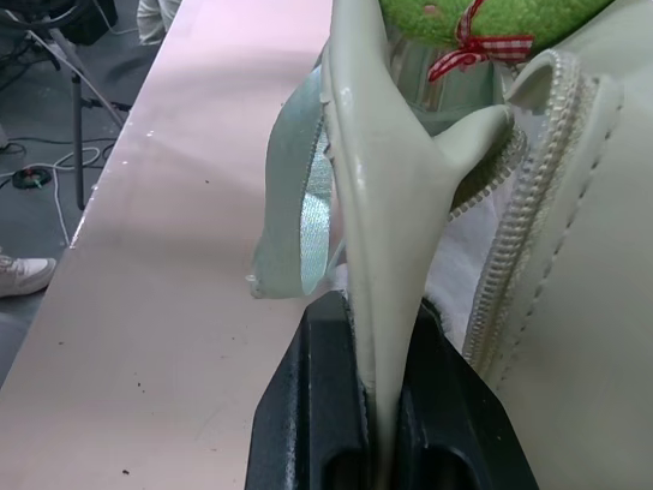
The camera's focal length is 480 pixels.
Input: how about the surface at (565, 205), is it farther than 2 inches from the camera
Answer yes or no.
Output: yes
Input: how about the surface at (517, 93), is it farther than 2 inches from the camera
Answer yes or no.
Output: yes
Input: how about the surface at (375, 53), is it farther than 5 inches from the camera
Answer yes or no.
Output: no
